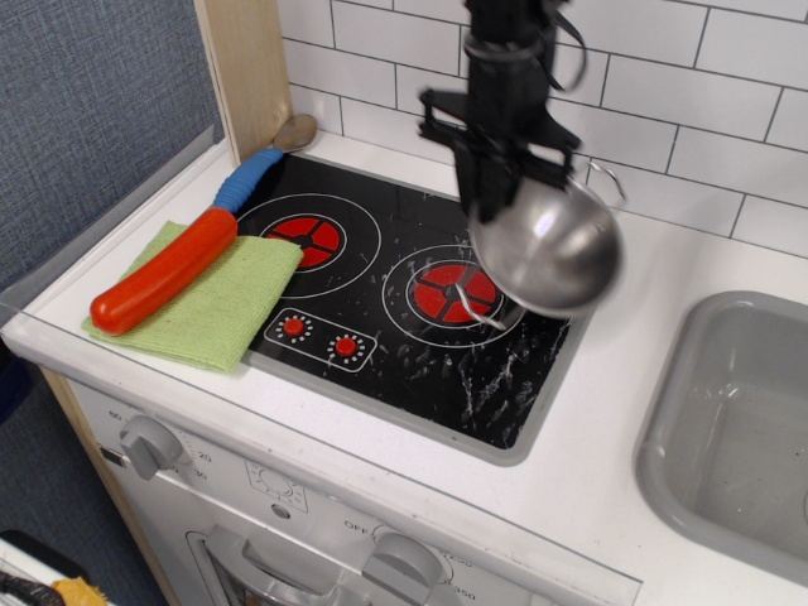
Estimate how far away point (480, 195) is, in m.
0.468
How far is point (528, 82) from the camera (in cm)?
40.9
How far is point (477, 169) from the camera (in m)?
0.450
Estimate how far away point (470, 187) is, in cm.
45.1
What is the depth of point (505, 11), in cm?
37.3
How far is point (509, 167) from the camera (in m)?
0.424
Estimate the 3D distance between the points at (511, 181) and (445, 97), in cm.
6.3
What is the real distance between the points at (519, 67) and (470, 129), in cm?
5.5
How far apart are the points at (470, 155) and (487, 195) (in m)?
0.026
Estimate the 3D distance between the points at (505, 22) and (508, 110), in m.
0.047
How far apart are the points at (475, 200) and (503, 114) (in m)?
0.068
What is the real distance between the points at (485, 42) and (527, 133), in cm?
5.4
